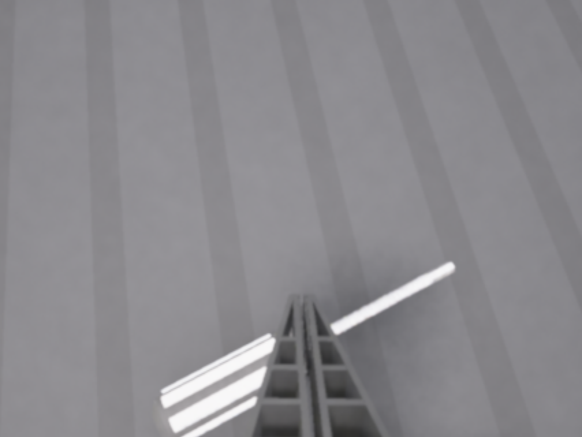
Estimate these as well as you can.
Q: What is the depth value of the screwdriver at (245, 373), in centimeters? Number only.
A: 15.8
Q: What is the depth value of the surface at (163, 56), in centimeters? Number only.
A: 22.5
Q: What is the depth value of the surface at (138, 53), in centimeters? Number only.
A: 22.4
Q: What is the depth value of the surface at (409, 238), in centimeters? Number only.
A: 19.7
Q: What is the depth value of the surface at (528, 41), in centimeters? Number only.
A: 23.8
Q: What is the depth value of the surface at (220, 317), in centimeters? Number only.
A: 18.1
